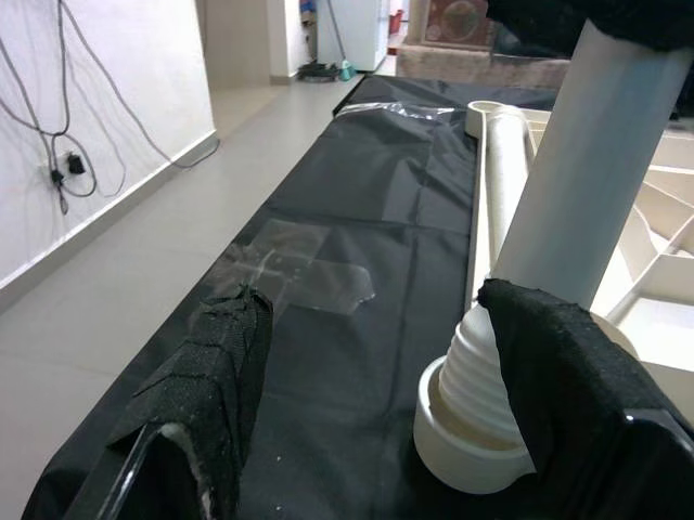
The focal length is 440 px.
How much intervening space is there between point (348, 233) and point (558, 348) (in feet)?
0.93

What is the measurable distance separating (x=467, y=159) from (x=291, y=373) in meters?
0.34

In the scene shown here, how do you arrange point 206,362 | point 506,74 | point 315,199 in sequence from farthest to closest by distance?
point 506,74 → point 315,199 → point 206,362

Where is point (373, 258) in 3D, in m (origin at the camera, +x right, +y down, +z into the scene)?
(0.014, -0.002, 0.325)

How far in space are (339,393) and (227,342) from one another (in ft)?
0.52

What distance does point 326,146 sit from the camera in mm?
503

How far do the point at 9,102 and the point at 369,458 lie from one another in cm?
144.3

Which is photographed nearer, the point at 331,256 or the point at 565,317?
the point at 565,317

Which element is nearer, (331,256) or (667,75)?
(667,75)

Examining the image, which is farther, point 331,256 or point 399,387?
point 331,256

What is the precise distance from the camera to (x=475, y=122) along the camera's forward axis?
1.776ft

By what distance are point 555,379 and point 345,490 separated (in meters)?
0.14

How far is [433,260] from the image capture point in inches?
12.78

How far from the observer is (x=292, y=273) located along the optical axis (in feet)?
1.01

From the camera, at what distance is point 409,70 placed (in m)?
1.12

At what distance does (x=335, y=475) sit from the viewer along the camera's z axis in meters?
0.19

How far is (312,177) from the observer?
43.5cm

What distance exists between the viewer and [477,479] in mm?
176

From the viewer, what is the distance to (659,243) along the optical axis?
0.35 m

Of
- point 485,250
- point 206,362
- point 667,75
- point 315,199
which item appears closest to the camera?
point 206,362

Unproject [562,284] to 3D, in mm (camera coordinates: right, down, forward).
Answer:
(68, 8, 144)

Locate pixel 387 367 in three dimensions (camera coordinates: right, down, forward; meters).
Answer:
(0.018, 0.058, 0.240)

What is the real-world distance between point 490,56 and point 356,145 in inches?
29.34
